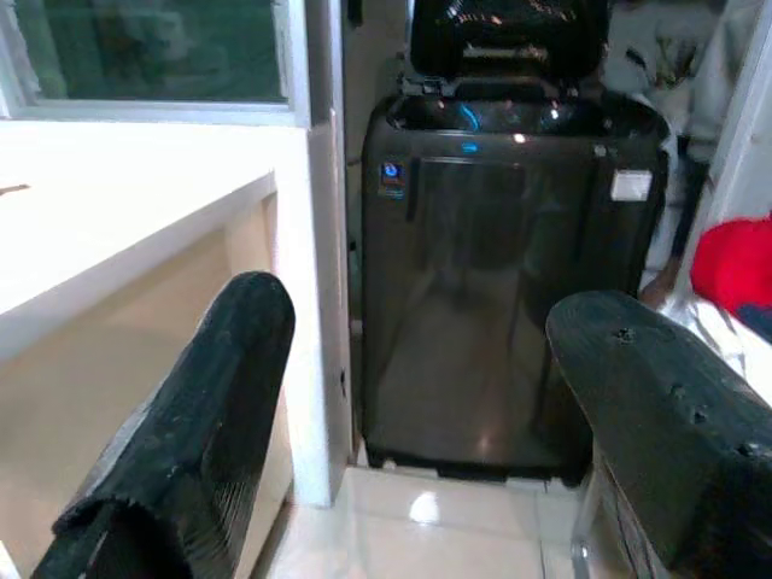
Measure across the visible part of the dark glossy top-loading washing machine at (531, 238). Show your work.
Actual size: about 52.6 cm
Edge pixels: (364, 228), (647, 246)
Apparent size = sqrt((647 - 364)^2 + (246 - 228)^2) = 284 px
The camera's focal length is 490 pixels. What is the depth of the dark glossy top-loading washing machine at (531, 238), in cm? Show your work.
Distance = focal length * actual size / apparent size = 490 * 52.6 / 284 = 90.8 cm
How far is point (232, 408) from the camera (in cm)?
6.6
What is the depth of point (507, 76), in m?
0.940
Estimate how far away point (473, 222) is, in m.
0.923
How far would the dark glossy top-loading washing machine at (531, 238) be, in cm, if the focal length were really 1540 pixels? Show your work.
Distance = focal length * actual size / apparent size = 1540 * 52.6 / 284 = 285.2 cm
